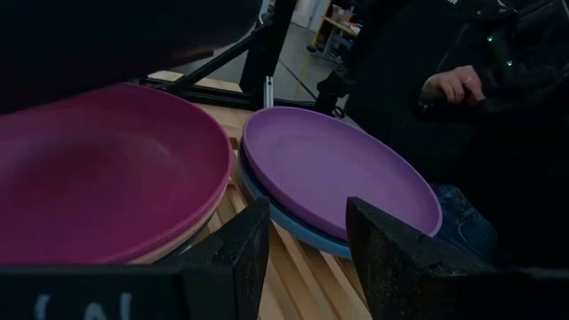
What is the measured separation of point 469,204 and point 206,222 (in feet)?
2.51

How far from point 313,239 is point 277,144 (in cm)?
12.0

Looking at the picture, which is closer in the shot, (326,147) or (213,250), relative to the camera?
(213,250)

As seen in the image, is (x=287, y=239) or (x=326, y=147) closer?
(x=287, y=239)

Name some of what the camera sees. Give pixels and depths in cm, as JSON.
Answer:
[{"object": "blue plate", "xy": [293, 221], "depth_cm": 19.3}]

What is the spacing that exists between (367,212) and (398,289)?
0.03 metres

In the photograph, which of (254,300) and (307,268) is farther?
(307,268)

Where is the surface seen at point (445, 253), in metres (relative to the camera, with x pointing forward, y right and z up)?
(0.064, 0.036, -0.020)

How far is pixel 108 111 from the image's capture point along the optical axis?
0.24m

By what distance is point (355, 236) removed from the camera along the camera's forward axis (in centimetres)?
9.6

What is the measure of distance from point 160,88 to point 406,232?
733mm

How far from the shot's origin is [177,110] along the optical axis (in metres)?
0.24

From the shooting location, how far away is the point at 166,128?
239 millimetres

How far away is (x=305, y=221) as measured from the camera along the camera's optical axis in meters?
0.20

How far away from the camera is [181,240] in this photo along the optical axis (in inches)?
5.85

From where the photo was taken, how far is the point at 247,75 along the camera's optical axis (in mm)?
845

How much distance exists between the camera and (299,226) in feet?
0.62

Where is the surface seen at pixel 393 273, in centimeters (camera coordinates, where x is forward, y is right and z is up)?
(7.1, 2.6, -2.7)
